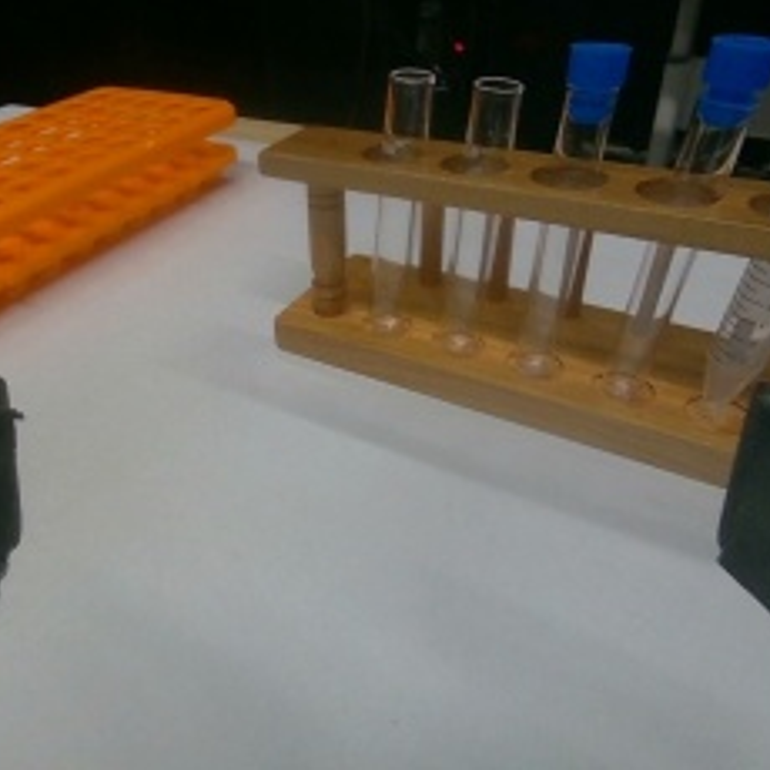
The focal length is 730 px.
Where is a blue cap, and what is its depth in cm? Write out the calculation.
Position in the image: (741, 68)
Opposite edges: (704, 71), (765, 88)
Apparent size = sqrt((765 - 704)^2 + (88 - 71)^2) = 63 px
Real size: about 1.5 cm
Depth = focal length * real size / apparent size = 730 * 1.5 / 63 = 17.4 cm
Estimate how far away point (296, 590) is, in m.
0.21
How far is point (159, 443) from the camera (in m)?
0.27
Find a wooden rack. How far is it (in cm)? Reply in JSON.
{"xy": [323, 159], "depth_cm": 24.8}
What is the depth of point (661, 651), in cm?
18.5
